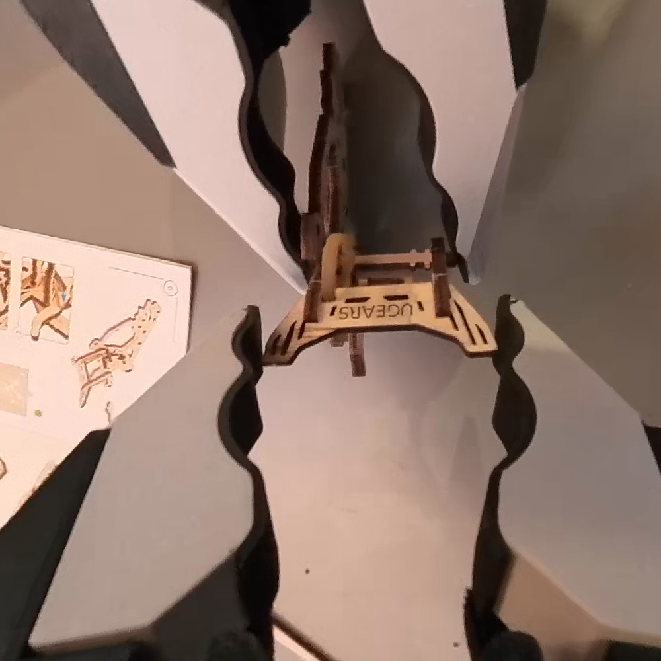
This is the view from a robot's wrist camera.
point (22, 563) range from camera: 7.1 cm
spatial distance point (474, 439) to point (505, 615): 13.2 cm
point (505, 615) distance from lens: 6.8 cm
